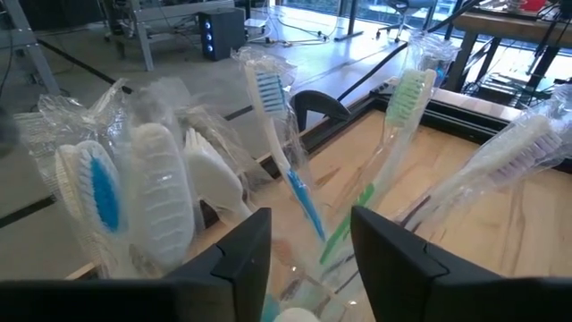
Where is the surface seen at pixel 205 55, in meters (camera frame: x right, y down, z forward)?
(-0.963, -1.253, 3.354)

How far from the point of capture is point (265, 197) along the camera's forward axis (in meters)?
0.319

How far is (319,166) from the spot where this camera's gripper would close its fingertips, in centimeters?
26.6

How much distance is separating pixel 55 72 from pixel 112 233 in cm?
369.1

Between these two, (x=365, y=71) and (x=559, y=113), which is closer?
(x=559, y=113)

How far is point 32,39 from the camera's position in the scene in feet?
6.891

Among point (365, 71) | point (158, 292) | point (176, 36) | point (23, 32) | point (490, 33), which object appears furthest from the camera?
point (176, 36)

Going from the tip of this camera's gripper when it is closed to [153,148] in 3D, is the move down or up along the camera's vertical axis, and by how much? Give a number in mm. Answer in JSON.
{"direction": "up", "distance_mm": 23}

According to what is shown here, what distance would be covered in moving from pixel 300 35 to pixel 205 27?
56.25 inches

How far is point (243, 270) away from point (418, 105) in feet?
0.382

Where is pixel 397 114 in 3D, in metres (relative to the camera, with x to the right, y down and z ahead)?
(0.054, -0.025, 0.144)

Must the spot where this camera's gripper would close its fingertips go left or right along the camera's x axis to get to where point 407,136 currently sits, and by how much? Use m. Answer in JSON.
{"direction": "right", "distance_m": 0.050}

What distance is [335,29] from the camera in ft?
13.540

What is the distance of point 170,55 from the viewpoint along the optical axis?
3.390 meters

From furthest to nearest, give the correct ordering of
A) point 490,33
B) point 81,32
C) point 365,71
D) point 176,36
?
point 81,32, point 176,36, point 365,71, point 490,33

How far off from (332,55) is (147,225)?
12.062 feet

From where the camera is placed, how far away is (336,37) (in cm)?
397.1

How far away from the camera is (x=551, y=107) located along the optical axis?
11.3 centimetres

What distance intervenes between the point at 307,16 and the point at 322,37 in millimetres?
932

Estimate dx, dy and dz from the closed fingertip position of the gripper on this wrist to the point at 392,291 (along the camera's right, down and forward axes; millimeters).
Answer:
(16, 13, -37)

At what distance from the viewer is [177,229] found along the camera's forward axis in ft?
0.274

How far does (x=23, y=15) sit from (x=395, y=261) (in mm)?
2908

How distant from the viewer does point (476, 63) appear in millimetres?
2232

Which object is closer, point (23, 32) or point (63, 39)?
point (23, 32)

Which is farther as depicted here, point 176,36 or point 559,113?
point 176,36

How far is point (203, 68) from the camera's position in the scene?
3053mm

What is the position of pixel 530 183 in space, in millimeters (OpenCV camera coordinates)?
(303, 25, 357)
